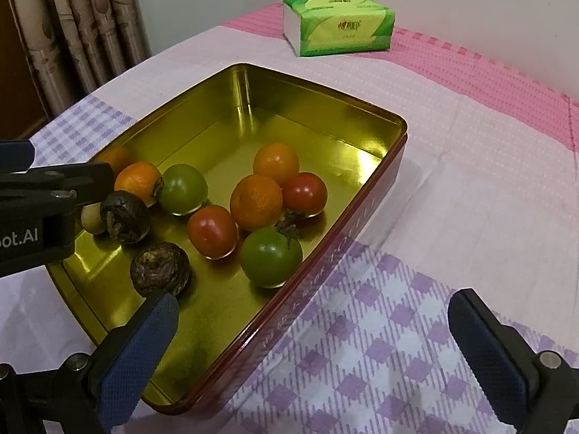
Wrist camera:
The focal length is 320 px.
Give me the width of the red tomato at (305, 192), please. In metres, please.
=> 0.030 metres.
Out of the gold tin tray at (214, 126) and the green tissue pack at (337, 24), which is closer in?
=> The gold tin tray.
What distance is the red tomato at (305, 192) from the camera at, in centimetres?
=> 20.7 centimetres.
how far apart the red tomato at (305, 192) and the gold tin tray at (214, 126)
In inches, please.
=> 5.3 inches.
